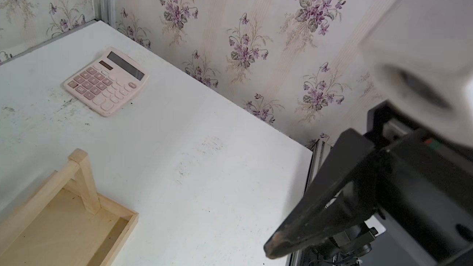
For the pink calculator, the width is 149 millimetres.
